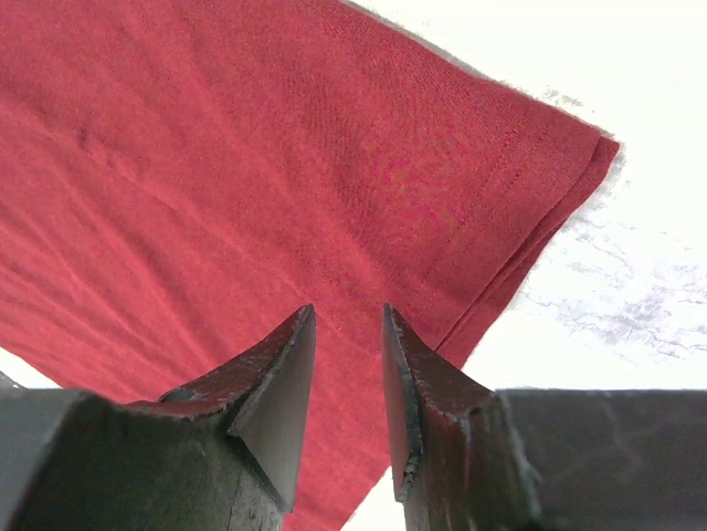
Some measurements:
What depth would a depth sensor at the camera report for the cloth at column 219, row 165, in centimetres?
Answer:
19.1
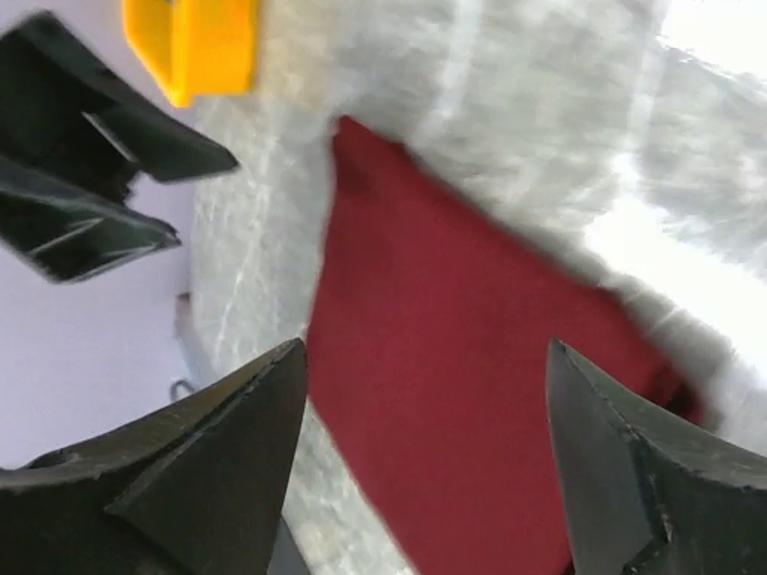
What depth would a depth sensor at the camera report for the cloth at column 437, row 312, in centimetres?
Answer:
28.8
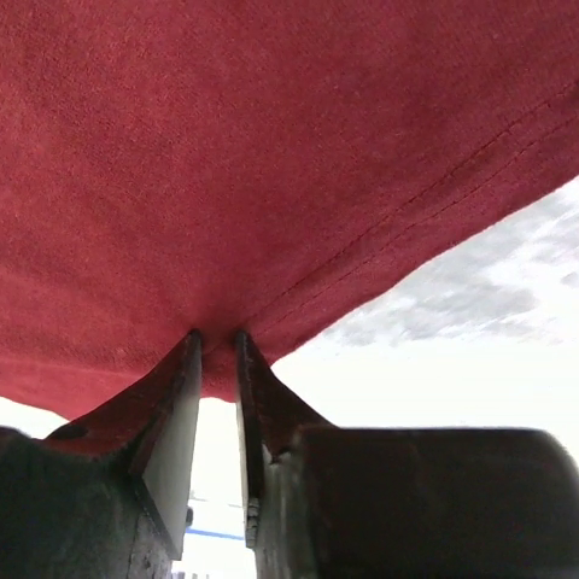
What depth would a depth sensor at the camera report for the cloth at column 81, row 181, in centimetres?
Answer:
10.9
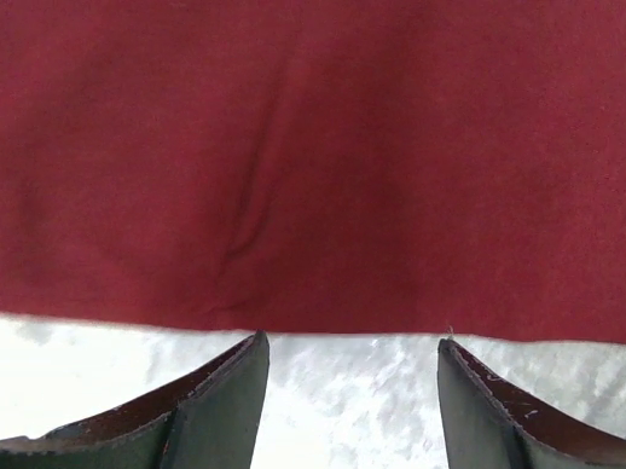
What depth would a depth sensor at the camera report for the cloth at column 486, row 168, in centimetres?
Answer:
16.1
